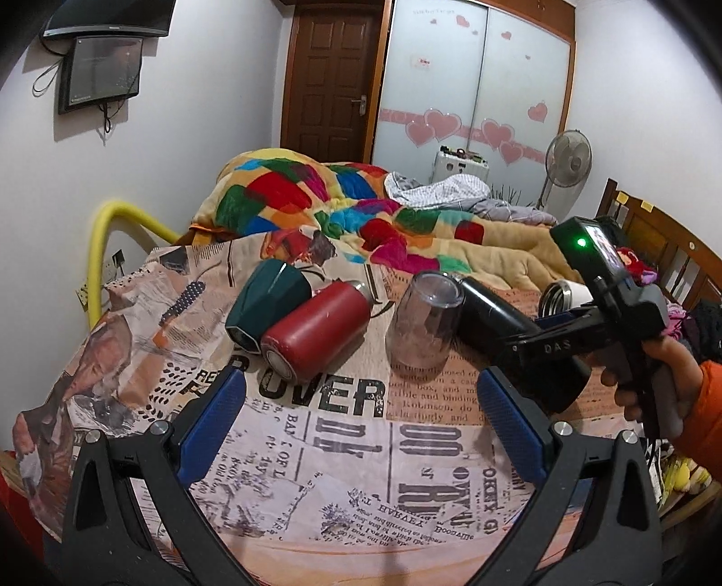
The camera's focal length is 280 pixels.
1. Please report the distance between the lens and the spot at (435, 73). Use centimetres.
151.8 cm
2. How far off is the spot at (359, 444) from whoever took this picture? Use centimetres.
21.0 cm
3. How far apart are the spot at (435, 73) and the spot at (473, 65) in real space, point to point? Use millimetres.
318 mm
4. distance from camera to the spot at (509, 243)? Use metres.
0.680 m
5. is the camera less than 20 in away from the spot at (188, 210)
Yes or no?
no
